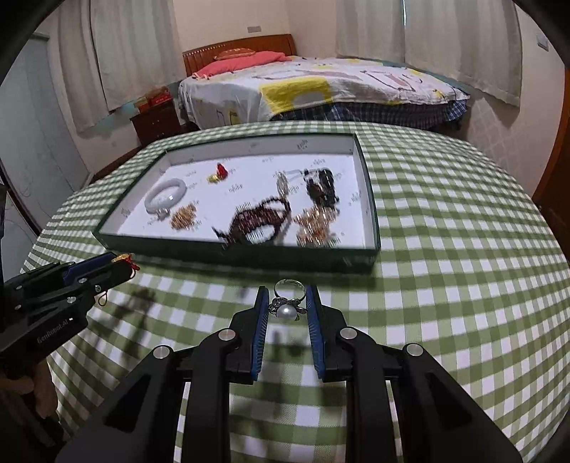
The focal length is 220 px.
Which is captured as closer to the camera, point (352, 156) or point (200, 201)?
point (200, 201)

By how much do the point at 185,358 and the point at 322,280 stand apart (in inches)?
4.96

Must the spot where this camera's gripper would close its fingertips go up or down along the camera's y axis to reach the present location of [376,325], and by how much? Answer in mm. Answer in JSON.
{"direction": "down", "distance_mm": 27}

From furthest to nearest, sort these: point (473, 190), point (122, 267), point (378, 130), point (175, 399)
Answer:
point (378, 130) > point (473, 190) > point (122, 267) > point (175, 399)

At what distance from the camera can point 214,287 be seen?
178 mm

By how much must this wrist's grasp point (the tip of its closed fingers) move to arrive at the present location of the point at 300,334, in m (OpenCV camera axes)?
(0.008, 0.032, 0.015)

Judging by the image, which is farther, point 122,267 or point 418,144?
point 418,144

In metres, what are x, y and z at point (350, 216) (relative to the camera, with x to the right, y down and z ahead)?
(0.063, -0.022, 0.213)

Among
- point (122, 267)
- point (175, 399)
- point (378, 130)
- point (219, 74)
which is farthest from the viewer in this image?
point (219, 74)

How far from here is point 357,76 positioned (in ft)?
2.09

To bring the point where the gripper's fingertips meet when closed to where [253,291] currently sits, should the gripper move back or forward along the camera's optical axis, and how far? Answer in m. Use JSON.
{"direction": "forward", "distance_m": 0.043}

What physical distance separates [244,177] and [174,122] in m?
2.10

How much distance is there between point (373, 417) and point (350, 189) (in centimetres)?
23.4

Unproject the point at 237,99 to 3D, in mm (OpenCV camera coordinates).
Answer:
(-158, -439, 579)

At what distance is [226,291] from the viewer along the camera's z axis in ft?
0.57

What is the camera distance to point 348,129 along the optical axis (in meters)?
0.41

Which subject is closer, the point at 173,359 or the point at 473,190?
the point at 173,359

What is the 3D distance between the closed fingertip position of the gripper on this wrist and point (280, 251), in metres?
0.04

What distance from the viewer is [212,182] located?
28.9cm

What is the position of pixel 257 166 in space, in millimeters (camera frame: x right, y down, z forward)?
(-44, -103, 300)

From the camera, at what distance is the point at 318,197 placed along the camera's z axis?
8.83 inches

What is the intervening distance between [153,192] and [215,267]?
7.83 inches

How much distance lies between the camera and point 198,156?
0.34 meters

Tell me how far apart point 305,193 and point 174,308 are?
0.18 m

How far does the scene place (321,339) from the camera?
2.92 inches

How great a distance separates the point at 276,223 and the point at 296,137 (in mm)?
162

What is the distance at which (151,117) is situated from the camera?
157.1 cm
